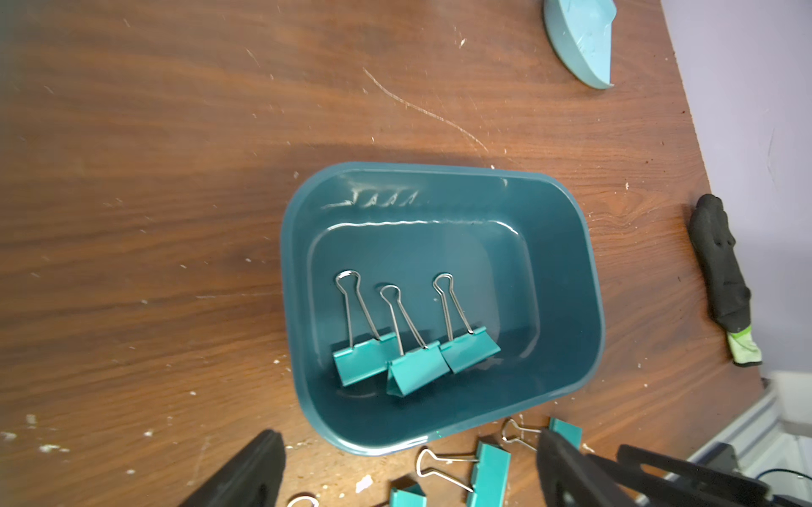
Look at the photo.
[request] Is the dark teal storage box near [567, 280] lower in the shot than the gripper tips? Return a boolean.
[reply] false
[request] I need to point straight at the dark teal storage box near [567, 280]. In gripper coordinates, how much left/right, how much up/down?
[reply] right 14.9 centimetres; down 3.9 centimetres
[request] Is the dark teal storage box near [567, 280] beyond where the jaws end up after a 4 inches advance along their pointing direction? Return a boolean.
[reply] true
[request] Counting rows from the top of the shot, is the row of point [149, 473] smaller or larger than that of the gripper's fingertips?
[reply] larger
